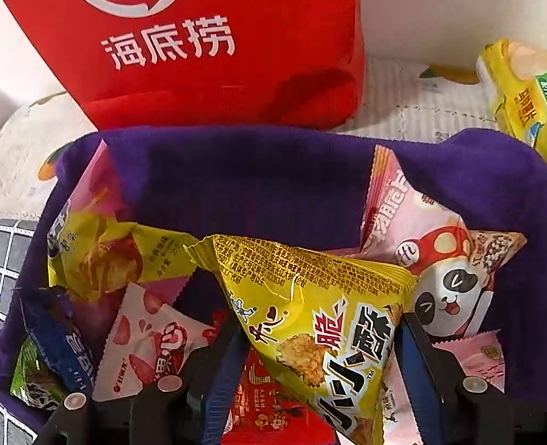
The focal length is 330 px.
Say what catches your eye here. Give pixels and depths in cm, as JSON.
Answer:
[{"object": "purple cloth-lined basket", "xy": [261, 168], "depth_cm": 19.6}, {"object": "yellow triangular crisp packet", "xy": [316, 315], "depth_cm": 9.3}]

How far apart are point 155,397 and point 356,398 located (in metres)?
0.06

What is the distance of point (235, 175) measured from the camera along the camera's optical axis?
0.20m

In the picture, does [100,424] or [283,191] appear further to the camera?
[283,191]

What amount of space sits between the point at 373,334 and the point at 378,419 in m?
0.03

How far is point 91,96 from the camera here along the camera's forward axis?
224 millimetres

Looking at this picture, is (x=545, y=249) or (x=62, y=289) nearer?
(x=545, y=249)

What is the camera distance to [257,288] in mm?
95

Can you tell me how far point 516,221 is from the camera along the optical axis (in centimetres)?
14.2

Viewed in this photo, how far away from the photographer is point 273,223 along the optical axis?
0.628 feet

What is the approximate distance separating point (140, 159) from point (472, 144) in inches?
8.47

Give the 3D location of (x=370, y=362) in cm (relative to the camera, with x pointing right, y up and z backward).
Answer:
(2.8, -4.2, -9.0)

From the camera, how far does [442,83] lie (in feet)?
0.78

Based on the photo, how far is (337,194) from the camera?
184mm

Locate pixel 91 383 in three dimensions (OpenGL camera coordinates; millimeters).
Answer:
(-96, -79, -138)

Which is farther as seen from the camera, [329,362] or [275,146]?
[275,146]

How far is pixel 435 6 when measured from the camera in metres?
0.21
